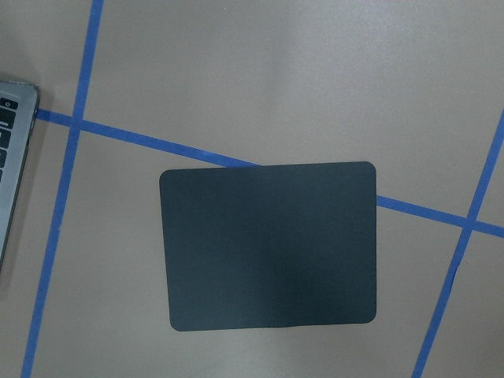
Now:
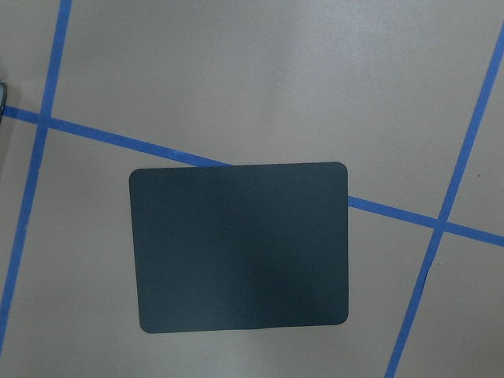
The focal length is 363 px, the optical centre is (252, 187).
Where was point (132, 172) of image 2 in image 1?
[163, 172]
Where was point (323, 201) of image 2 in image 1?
[351, 201]
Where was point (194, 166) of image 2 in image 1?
[223, 167]
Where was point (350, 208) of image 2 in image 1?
[379, 207]
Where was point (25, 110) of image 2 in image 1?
[58, 113]
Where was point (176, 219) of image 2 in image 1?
[206, 219]
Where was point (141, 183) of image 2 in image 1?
[171, 184]
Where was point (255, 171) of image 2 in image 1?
[283, 171]
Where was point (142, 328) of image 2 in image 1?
[172, 326]
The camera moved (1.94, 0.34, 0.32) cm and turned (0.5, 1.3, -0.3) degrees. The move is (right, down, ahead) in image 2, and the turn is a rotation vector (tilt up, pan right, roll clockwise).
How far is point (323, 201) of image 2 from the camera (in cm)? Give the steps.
Same point in image 1: (351, 201)
Lens distortion: small
Corrected for the turn = (351, 201) rotated by (-0.5, -1.3, 0.3) degrees = (342, 205)
Disparity in x = 342 - 323 = 19 px
Pixels from centre = 342 - 252 = 90 px
Depth = (focal length × move right - pixels from centre × move ahead) / disparity = (363 × 1.94 - 90 × 0.32) / 19 = (704.22 - 28.8) / 19 = 675.42 / 19 = 35.5 cm
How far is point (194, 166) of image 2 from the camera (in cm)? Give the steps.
Same point in image 1: (223, 167)
Lens distortion: small
Corrected for the turn = (223, 167) rotated by (-0.5, -1.3, 0.3) degrees = (215, 170)
Disparity in x = 215 - 194 = 21 px
Pixels from centre = 215 - 252 = -37 px
Depth = (focal length × move right - pixels from centre × move ahead) / disparity = (363 × 1.94 - (-37) × 0.32) / 21 = (704.22 - (-11.84)) / 21 = 716.06 / 21 = 34.1 cm
